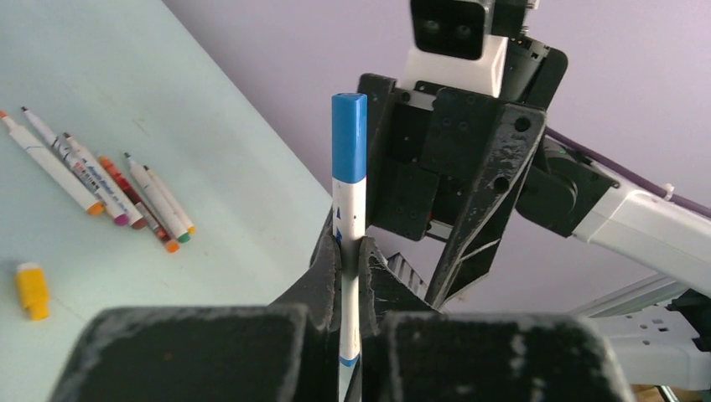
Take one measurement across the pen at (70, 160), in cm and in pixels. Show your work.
Actual size ≈ 13.4 cm
Opposite edges: (25, 107), (125, 224)
Size in the image = √((125 − 25)² + (224 − 107)²) = 154 px
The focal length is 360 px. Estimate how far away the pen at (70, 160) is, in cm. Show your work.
Distance = focal length × actual size ÷ size in the image = 360 × 13.4 ÷ 154 = 31.3 cm
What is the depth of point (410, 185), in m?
0.23
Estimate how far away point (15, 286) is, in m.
0.25
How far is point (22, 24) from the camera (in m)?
0.37
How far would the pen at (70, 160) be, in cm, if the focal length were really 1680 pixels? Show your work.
Distance = focal length × actual size ÷ size in the image = 1680 × 13.4 ÷ 154 = 146.2 cm
